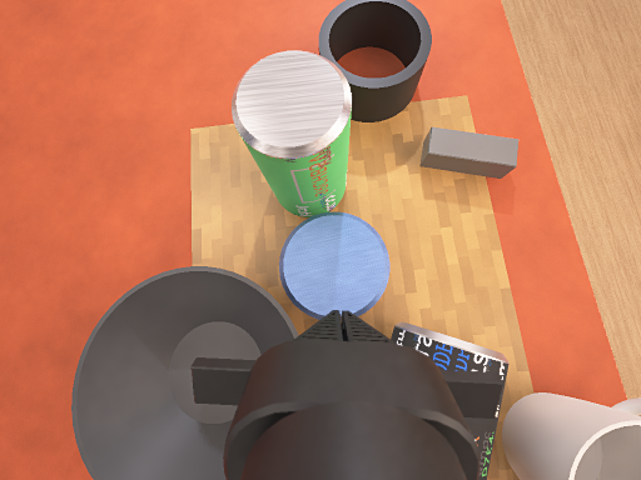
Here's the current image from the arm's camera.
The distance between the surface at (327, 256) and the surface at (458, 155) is 0.14 m.
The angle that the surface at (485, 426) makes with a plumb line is 58°.
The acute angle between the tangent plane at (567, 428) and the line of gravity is 3°.
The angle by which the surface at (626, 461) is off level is 83°.
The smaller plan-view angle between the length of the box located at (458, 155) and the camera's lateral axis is 11°.
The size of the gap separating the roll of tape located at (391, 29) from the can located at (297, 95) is 0.04 m.
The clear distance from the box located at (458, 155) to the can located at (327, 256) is 0.08 m.
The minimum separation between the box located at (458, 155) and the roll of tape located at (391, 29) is 0.04 m.
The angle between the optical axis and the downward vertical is 12°.
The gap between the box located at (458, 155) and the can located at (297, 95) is 0.07 m.
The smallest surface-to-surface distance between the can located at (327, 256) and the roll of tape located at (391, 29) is 0.10 m.
